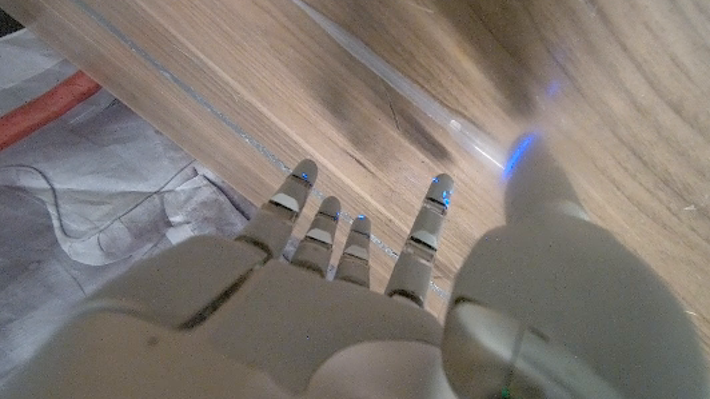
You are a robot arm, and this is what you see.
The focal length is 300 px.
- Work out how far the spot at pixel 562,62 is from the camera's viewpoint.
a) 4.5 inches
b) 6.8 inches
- a
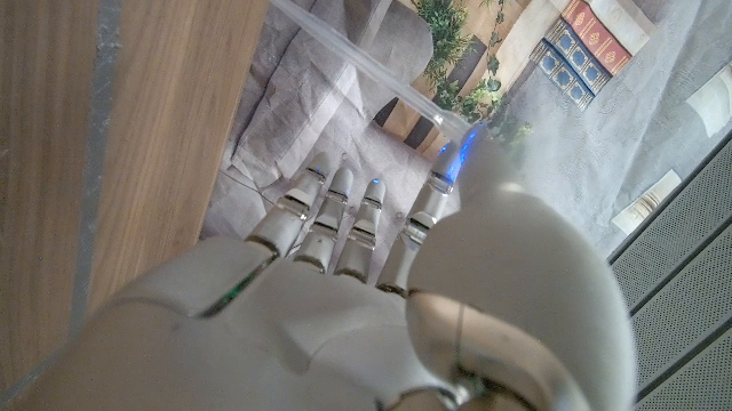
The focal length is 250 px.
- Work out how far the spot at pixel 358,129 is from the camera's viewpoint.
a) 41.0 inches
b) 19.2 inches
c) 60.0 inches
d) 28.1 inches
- b
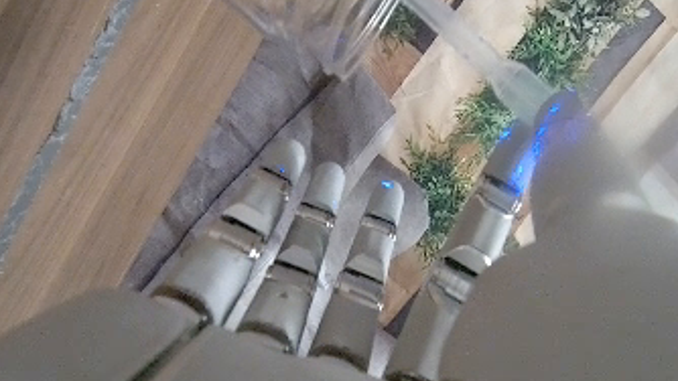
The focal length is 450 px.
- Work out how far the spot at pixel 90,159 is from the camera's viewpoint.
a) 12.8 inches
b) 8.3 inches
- a
